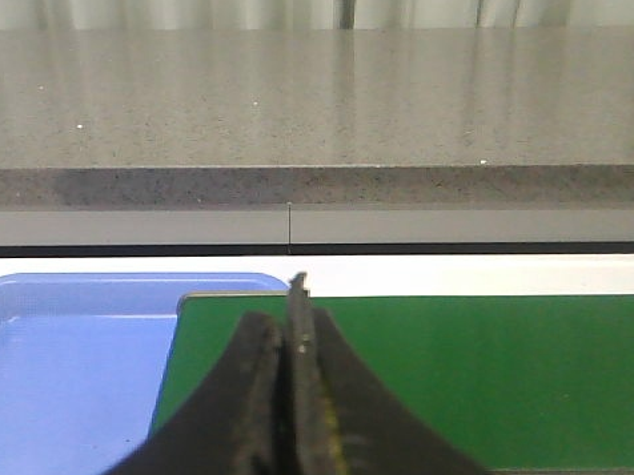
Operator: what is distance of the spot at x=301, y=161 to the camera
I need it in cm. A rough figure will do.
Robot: 60 centimetres.
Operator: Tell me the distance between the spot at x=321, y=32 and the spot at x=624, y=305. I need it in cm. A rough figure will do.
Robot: 73 centimetres.
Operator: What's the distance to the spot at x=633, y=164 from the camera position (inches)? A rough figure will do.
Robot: 23 inches.
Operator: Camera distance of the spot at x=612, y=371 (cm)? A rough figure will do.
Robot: 39 centimetres.
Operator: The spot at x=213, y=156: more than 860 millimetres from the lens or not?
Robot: Nope.
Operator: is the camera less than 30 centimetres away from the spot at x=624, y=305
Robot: Nope.
